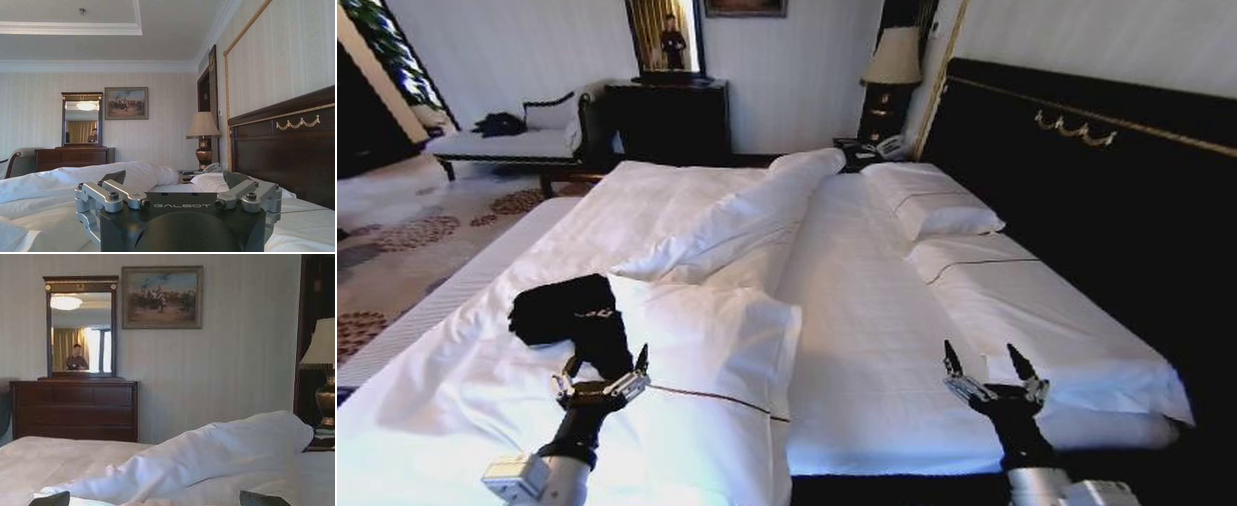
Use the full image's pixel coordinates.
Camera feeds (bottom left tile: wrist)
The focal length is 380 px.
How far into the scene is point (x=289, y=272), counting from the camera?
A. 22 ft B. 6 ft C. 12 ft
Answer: C
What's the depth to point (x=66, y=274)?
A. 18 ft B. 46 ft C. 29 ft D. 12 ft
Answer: D
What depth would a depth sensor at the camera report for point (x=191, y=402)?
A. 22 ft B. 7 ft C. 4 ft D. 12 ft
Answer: D
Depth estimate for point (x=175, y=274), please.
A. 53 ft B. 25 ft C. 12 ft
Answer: C
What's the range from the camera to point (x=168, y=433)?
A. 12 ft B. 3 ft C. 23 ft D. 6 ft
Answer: A
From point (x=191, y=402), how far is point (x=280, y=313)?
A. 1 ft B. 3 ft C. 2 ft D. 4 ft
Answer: D
